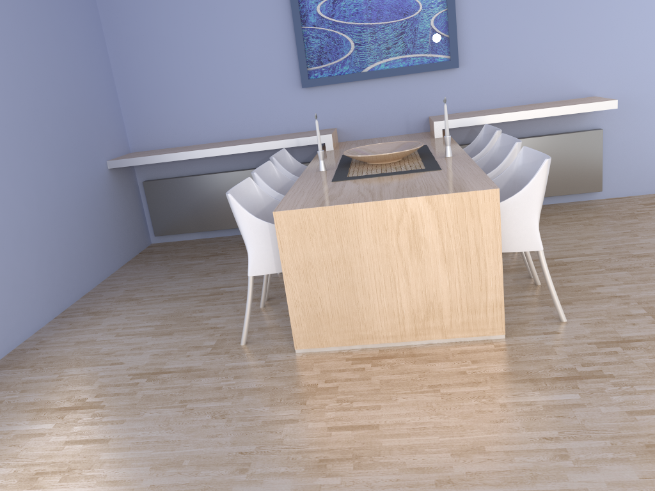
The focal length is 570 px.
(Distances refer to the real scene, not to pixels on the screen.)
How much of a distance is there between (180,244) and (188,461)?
3.19 m

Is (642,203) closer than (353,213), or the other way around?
(353,213)

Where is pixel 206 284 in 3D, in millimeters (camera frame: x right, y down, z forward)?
(-836, 268, 3934)

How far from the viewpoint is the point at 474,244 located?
8.30ft

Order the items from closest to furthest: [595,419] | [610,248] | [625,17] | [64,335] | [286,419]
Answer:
[595,419]
[286,419]
[64,335]
[610,248]
[625,17]

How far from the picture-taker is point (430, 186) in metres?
2.66

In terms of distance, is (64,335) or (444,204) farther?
(64,335)

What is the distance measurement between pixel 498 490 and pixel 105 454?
1449 millimetres

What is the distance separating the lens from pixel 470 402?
220 cm

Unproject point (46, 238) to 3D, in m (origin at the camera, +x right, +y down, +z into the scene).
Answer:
(-1.82, -0.04, 3.68)

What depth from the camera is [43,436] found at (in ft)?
7.74

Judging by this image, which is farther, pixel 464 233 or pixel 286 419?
pixel 464 233

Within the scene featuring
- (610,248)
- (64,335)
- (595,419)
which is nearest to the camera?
(595,419)

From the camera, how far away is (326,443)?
2072mm

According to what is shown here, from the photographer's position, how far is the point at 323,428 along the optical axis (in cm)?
216

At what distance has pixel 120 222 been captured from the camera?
4.67m

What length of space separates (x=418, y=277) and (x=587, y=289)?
1088 mm

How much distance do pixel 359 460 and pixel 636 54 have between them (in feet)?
13.0

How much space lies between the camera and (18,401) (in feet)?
8.78

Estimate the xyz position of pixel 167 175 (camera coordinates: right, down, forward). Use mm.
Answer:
(-1409, -618, 5007)

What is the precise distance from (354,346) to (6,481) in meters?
1.52

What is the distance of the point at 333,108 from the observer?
470 cm

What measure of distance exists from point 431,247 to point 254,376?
3.29 ft
